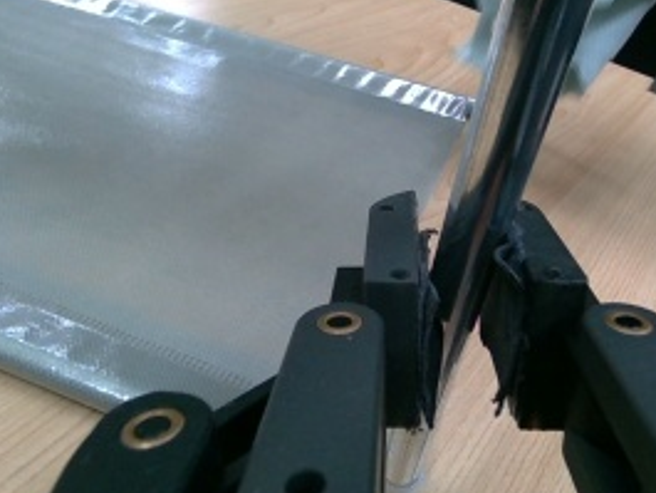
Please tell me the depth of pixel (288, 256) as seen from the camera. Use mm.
221mm

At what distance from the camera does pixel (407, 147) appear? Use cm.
29.8cm

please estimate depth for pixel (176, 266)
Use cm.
21.2cm

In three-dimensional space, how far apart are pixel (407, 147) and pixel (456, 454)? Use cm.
18.2cm

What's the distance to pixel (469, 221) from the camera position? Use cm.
8.6cm

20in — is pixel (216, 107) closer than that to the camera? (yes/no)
yes

